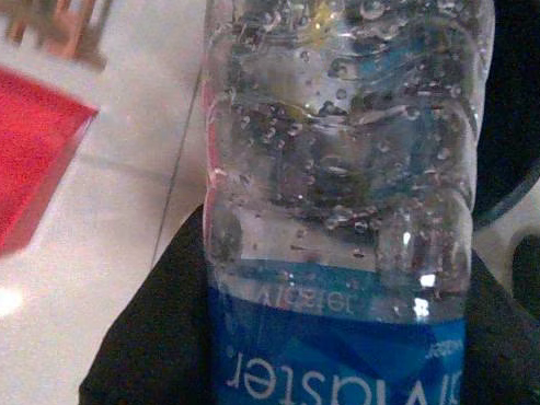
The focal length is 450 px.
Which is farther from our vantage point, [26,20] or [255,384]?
[26,20]

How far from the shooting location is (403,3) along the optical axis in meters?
0.071

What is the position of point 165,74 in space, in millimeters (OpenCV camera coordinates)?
(-139, -169, 583)

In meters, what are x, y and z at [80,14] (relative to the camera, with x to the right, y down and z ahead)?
(-0.217, -0.215, 0.498)

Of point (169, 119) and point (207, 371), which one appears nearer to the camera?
point (207, 371)

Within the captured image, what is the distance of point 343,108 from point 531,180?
32.3cm

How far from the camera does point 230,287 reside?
0.212 feet

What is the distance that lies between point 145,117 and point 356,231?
556 mm

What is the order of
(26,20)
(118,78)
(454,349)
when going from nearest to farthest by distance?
1. (454,349)
2. (26,20)
3. (118,78)

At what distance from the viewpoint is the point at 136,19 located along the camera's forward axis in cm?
57.6

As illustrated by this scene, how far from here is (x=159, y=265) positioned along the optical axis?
2.88 inches

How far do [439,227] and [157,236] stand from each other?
21.65 inches

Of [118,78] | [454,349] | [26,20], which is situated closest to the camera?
[454,349]

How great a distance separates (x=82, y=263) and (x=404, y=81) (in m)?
0.585

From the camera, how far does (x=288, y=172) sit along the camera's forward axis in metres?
0.069

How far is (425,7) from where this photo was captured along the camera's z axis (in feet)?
0.234

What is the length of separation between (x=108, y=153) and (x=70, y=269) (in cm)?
16.0

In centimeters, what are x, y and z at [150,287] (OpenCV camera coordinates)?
(-1.9, 1.3, 6.9)

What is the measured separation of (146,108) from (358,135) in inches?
21.79

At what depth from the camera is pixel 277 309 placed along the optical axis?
61 mm

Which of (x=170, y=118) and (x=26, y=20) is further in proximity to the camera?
(x=170, y=118)

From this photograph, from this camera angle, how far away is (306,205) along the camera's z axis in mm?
67

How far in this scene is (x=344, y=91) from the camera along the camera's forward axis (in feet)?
0.231
